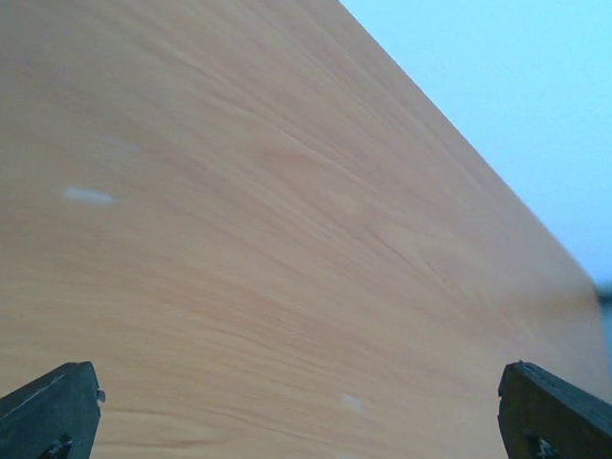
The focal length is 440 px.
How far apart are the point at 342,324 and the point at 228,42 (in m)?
0.205

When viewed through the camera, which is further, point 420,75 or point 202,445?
point 420,75

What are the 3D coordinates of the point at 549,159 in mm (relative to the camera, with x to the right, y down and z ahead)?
(315, -91, 566)

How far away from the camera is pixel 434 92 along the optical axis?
0.495 m

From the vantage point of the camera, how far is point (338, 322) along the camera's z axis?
0.299m

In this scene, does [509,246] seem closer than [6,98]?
No

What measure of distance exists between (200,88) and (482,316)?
0.368 metres

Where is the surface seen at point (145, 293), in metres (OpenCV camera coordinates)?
(-0.077, 0.031, 0.206)

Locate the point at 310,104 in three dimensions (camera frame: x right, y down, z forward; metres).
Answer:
(0.004, -0.096, 0.336)

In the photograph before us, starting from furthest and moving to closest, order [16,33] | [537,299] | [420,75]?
1. [537,299]
2. [420,75]
3. [16,33]

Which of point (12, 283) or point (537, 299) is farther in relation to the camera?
point (537, 299)

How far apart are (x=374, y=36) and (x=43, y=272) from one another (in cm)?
38.1

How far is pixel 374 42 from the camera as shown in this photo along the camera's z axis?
0.438 meters

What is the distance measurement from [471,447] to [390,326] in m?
0.149

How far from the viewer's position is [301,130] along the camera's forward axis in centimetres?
32.0

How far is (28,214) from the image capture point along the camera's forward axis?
17.8cm

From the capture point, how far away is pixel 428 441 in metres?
0.340

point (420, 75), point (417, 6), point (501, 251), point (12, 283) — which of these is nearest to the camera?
point (12, 283)

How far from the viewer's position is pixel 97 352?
0.602ft

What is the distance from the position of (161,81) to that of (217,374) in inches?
6.44

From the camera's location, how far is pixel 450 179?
19.19 inches

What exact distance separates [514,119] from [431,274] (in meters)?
0.240

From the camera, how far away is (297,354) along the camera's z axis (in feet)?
0.869
